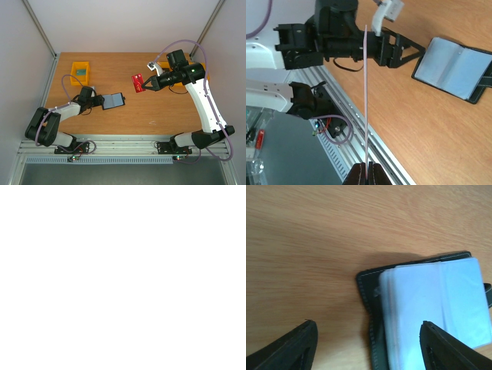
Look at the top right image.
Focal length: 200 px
The card holder near x=455, y=69 is positioned to the gripper's right.
Depth-wise, along the approach, the card holder near x=455, y=69 lies in front of the fingers by 13 inches.
